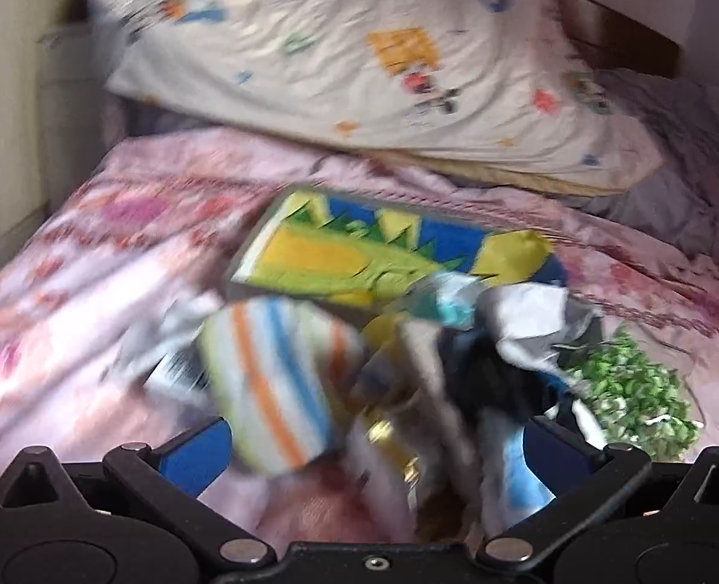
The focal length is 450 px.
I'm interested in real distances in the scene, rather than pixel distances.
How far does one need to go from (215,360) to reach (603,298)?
498 mm

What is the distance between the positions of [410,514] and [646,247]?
68.5 centimetres

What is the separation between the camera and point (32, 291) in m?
0.356

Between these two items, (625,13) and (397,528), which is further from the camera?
(625,13)

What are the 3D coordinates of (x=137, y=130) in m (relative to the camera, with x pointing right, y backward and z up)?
(-0.392, -0.696, 0.287)

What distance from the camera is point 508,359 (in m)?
0.239

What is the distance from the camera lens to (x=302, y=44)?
2.114ft

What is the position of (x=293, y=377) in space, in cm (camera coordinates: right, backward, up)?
(-4.2, -28.5, -5.4)

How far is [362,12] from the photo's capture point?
0.673 m

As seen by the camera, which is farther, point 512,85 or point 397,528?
point 512,85

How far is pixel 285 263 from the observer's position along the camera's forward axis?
0.489 m

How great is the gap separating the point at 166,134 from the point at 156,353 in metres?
0.474

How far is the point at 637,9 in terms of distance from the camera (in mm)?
1107

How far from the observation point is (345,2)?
2.236ft

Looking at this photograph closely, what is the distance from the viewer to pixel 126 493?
2.99 inches

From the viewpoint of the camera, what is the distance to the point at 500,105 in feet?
2.173

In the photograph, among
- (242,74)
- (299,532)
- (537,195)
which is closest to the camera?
(299,532)

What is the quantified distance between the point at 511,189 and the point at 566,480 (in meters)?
0.672

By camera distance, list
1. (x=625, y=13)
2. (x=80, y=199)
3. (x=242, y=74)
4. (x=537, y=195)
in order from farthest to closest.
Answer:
1. (x=625, y=13)
2. (x=537, y=195)
3. (x=242, y=74)
4. (x=80, y=199)

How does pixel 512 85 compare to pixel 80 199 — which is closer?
pixel 80 199

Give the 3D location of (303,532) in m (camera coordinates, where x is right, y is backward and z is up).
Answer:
(-0.034, -0.236, -0.139)

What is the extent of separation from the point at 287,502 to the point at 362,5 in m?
0.764

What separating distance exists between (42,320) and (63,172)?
0.965m
